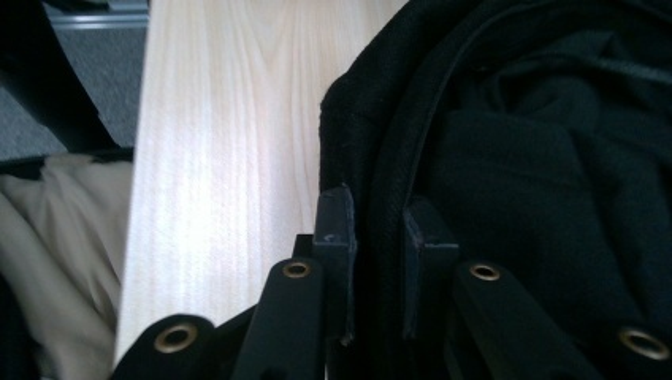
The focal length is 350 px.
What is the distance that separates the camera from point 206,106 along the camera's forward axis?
0.178 m

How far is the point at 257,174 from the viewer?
0.548 ft

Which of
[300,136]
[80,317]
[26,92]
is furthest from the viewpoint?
[26,92]

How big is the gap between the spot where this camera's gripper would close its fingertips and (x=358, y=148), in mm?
21

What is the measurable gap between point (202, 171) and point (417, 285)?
0.411 ft

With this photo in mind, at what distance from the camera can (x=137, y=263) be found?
0.149 m

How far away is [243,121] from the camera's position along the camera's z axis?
17.6 centimetres

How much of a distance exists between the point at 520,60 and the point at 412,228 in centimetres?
14.6

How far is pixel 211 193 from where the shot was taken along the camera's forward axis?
0.532 feet

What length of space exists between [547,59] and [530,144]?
0.181 ft

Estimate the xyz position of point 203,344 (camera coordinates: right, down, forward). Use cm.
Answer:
(-2.1, 2.5, 5.5)

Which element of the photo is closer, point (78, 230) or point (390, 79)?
point (390, 79)

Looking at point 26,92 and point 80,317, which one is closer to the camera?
point 80,317

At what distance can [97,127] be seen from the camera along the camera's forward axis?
0.386 m

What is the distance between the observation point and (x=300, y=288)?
2.54 inches

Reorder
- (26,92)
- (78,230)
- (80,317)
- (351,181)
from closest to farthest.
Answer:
1. (351,181)
2. (80,317)
3. (78,230)
4. (26,92)

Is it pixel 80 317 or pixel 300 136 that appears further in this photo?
pixel 80 317

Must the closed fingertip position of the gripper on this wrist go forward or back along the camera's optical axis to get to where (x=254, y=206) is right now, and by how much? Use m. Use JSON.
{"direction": "forward", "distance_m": 0.049}

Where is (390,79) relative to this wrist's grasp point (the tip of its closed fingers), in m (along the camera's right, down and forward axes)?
(0.011, -0.046, 0.013)

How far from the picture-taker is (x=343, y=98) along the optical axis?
0.439 ft

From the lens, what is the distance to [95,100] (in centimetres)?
84.0

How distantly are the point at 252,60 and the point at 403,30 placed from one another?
94mm

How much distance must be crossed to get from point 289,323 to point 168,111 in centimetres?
15.6

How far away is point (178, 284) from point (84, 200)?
0.167 meters

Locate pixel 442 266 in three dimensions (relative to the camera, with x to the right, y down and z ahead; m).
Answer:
(0.023, 0.017, 0.075)

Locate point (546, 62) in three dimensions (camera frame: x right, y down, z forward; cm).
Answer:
(11.0, -6.7, 17.9)

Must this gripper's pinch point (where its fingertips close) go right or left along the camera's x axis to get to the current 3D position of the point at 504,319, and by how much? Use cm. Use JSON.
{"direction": "right", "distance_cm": 1.9}
